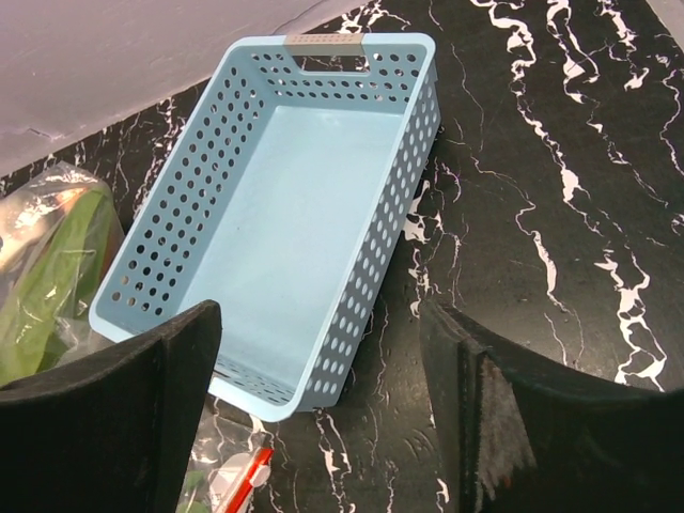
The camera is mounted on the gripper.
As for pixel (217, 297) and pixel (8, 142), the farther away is pixel (8, 142).
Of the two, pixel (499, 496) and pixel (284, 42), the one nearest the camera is pixel (499, 496).
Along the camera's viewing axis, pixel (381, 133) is 39.7 cm out.
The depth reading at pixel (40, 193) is 42.7 cm.
